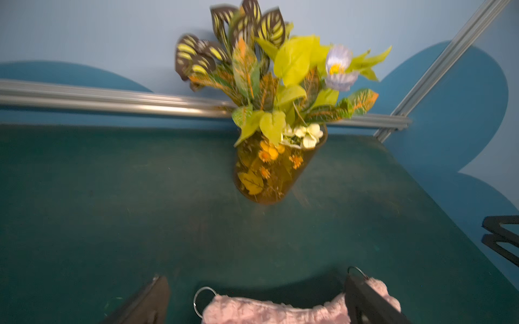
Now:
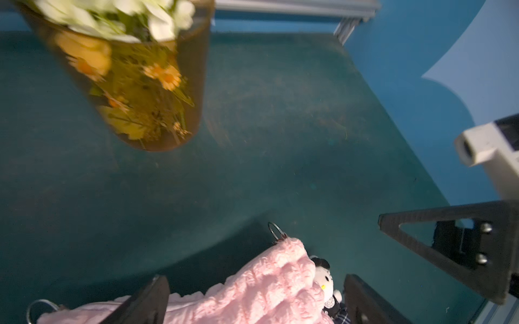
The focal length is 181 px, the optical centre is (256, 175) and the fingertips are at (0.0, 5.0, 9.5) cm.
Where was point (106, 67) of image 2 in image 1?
[276, 156]
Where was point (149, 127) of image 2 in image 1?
[261, 187]
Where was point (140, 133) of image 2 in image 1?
[256, 191]
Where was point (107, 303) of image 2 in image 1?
[248, 298]
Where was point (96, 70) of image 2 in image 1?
[271, 157]
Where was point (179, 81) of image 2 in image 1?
[300, 164]
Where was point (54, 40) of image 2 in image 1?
[259, 144]
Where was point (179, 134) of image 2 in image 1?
[278, 195]
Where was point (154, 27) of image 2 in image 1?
[305, 141]
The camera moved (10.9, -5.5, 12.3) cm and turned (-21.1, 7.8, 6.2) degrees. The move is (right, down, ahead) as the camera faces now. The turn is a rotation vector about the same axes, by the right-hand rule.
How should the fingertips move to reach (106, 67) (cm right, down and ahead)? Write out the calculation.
Same point in image 1: (276, 156)
Lens distortion: small
With the camera's turn undone = (276, 156) rotated by (21.1, -7.8, -6.2) degrees = (246, 82)
Disparity in x = 246 - 106 = 140 px
Pixels from centre = 246 - 256 = -10 px
Depth = (focal length * move right - pixels from centre * move ahead) / disparity = (181 * 10.9 - (-10) * 12.3) / 140 = (1972.9 - (-123)) / 140 = 2095.9 / 140 = 15.0 cm
Right of the camera ≈ -12.4 cm
Down from the camera ≈ -8.5 cm
From the fingertips = (right, down, depth) - fingertips = (-12.4, -8.5, 15.0) - (0.0, 5.0, 9.5) = (-12.4, -13.5, 5.5) cm
Would the fingertips close on that exact spot? no
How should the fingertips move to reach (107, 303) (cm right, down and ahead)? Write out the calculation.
Same point in image 1: (248, 298)
Lens distortion: small
With the camera's turn undone = (248, 298) rotated by (21.1, -7.8, -6.2) degrees = (234, 219)
Disparity in x = 234 - 107 = 127 px
Pixels from centre = 234 - 256 = -22 px
Depth = (focal length * move right - pixels from centre * move ahead) / disparity = (181 * 10.9 - (-22) * 12.3) / 127 = (1972.9 - (-270.6)) / 127 = 2243.5 / 127 = 17.7 cm
Right of the camera ≈ -14.6 cm
Down from the camera ≈ 11.6 cm
From the fingertips = (right, down, depth) - fingertips = (-14.6, 11.6, 17.7) - (0.0, 5.0, 9.5) = (-14.6, 6.6, 8.2) cm
Would the fingertips close on that exact spot? no
